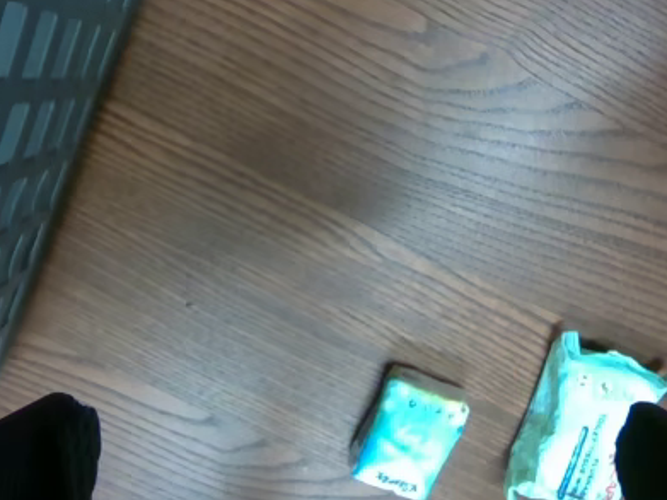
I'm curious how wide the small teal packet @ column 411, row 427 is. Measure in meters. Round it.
0.05 m

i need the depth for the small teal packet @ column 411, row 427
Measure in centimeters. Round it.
34 cm

